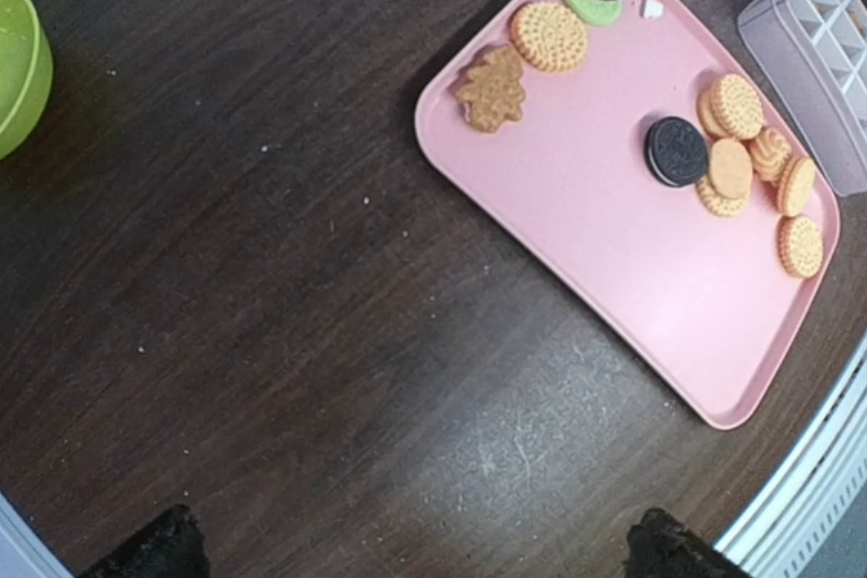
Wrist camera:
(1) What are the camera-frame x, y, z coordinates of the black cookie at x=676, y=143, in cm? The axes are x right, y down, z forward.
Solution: (16.9, -8.6, 29.2)
